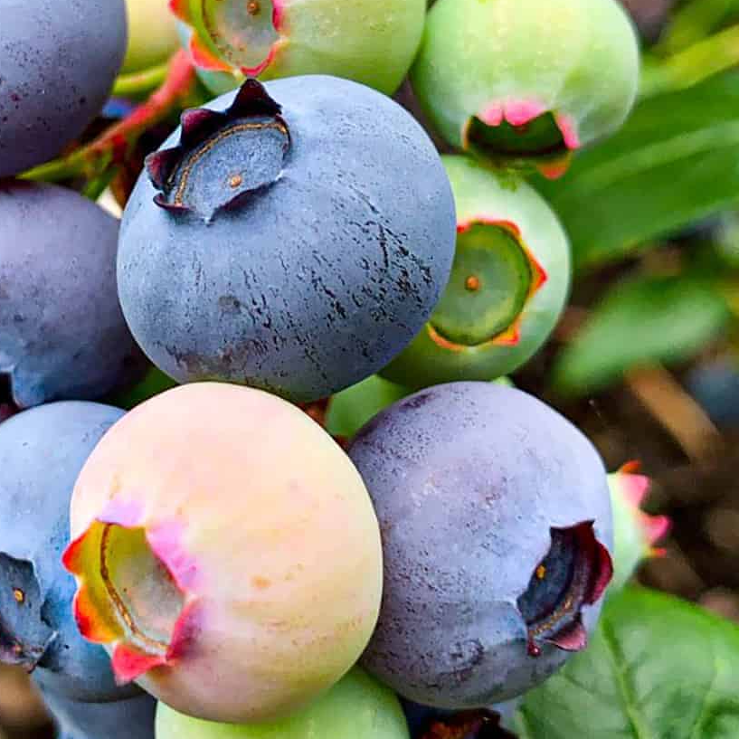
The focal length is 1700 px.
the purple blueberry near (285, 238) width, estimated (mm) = 15
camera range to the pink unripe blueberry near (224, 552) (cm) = 7
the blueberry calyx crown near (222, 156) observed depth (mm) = 76
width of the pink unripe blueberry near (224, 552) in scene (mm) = 15
